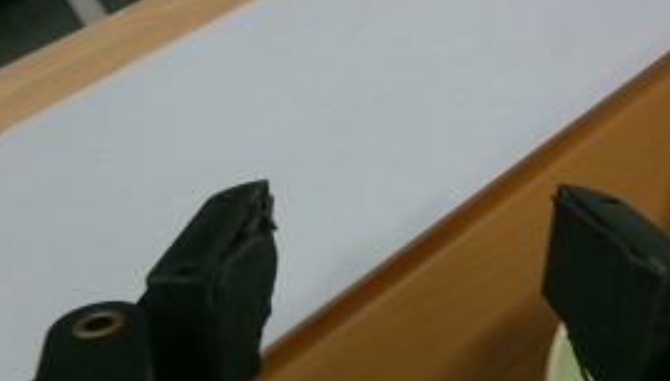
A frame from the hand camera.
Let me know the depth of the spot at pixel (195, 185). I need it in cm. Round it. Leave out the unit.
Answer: 29
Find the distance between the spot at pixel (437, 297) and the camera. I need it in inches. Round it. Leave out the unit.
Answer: 9
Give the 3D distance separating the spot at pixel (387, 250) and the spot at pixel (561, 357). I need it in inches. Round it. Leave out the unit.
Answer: 4
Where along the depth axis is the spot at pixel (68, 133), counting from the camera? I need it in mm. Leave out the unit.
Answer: 327
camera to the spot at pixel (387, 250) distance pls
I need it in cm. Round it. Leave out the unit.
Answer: 25
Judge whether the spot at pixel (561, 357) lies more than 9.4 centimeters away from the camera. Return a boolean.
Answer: True
